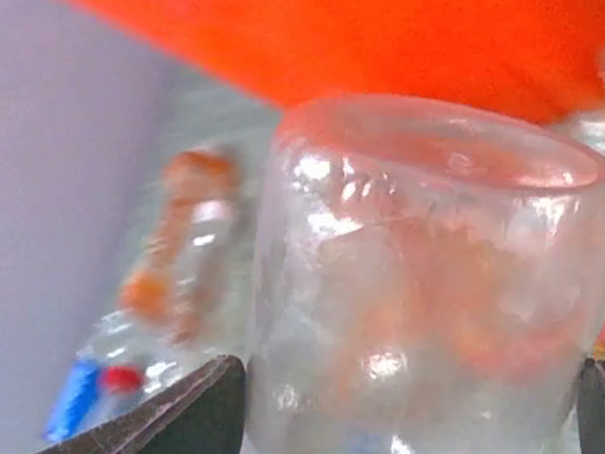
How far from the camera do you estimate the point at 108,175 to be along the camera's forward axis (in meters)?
0.90

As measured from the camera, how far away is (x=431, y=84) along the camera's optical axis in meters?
0.43

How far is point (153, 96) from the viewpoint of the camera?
938mm

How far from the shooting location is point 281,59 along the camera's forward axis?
44.9 cm

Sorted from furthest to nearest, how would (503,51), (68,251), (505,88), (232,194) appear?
(68,251)
(232,194)
(505,88)
(503,51)

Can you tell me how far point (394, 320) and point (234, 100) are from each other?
27.13 inches

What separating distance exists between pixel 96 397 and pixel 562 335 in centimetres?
62.5

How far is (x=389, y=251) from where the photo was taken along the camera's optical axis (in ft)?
0.38

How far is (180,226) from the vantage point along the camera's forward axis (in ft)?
2.19

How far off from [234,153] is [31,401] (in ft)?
1.14

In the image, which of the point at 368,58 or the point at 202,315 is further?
the point at 202,315

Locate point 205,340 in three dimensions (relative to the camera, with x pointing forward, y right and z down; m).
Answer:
(0.642, -0.079, 0.097)

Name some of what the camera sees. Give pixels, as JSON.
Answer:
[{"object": "clear bottle", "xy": [432, 269]}]

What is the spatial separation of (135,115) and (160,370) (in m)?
0.37

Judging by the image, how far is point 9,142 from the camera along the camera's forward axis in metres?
0.84

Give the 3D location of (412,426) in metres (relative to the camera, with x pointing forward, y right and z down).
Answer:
(0.123, 0.019, 0.034)

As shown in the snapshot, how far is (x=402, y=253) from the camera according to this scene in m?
0.12

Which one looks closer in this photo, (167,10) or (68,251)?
(167,10)
